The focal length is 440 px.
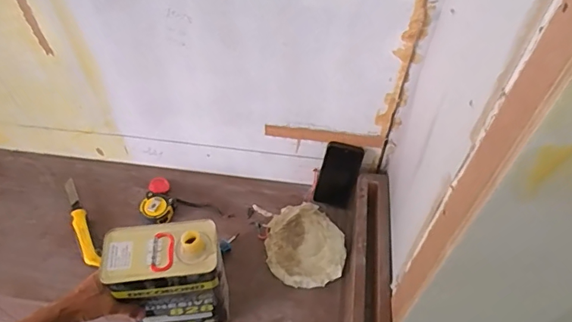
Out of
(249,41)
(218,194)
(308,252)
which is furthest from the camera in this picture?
(218,194)

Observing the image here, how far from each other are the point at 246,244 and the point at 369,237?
259mm

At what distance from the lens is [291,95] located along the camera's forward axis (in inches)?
33.35

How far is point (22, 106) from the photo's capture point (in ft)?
3.228

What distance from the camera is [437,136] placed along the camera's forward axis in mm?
626

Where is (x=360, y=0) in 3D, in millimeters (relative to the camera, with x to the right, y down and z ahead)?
(114, -243, 666)

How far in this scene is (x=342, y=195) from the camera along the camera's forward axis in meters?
1.041

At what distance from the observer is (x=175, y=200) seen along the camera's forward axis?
3.316ft

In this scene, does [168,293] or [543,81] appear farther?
[168,293]

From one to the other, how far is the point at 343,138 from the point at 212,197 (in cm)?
33.6

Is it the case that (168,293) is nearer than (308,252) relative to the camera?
Yes

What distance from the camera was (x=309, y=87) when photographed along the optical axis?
2.712 ft

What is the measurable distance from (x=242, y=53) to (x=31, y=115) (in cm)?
55.5

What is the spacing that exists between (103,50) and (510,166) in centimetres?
70.9

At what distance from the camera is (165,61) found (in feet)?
2.624

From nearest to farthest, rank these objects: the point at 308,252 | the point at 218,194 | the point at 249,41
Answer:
the point at 249,41, the point at 308,252, the point at 218,194

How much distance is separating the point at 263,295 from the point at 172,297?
0.778 feet

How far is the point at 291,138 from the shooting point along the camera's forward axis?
936mm

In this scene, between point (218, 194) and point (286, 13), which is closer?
point (286, 13)

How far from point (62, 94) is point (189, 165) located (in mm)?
315

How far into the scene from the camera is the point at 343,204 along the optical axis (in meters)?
1.030

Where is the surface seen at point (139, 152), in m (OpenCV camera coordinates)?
(-0.347, -0.022, 1.053)

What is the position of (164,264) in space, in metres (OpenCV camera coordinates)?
(-0.181, 0.154, 0.668)
